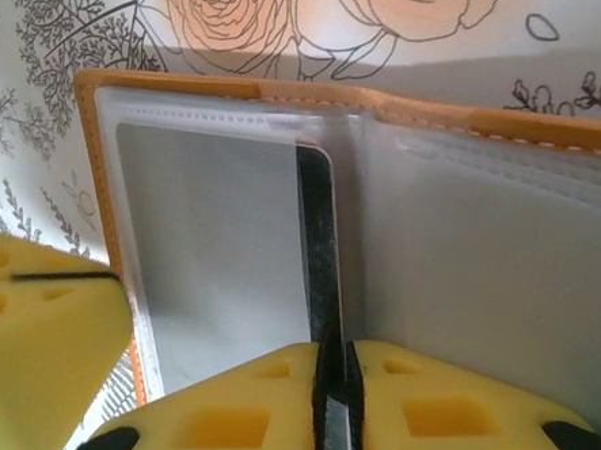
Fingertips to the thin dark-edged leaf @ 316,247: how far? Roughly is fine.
1 in

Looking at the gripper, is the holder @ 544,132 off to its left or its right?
right

